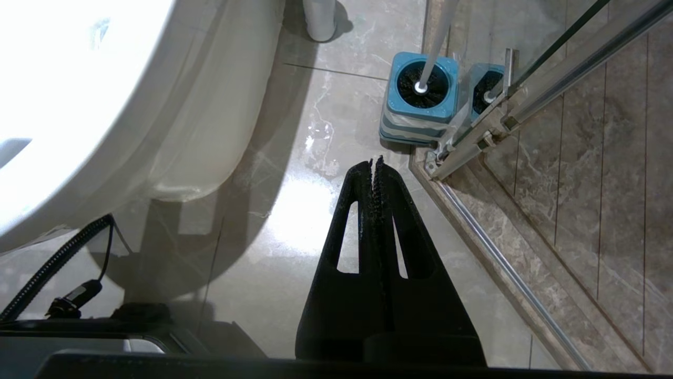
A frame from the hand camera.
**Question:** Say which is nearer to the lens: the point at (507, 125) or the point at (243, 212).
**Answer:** The point at (507, 125)

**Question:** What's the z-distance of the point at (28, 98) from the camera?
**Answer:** 421mm

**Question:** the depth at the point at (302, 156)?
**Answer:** 668mm

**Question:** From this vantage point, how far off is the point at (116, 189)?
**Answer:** 333mm

